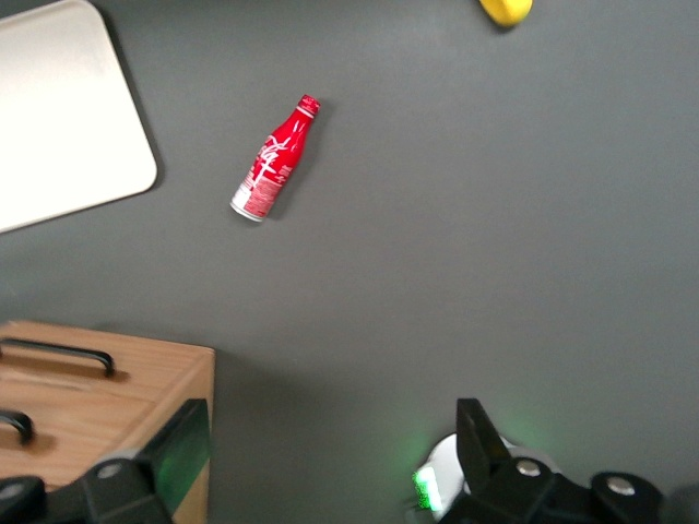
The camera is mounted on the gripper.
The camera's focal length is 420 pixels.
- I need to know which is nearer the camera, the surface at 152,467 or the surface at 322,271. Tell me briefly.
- Closer: the surface at 152,467
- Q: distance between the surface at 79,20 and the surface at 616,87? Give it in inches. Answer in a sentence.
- They're about 30.1 inches apart.
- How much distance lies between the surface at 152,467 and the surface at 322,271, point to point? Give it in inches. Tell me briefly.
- Straight line: 21.9 inches.
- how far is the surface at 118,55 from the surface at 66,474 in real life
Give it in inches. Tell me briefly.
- Looks like 21.3 inches.
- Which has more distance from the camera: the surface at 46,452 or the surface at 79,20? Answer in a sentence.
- The surface at 79,20 is the farther one.
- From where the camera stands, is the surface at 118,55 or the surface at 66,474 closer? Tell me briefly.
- The surface at 66,474, it seems.
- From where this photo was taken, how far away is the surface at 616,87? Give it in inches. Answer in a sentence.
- I'd say 23.2 inches.
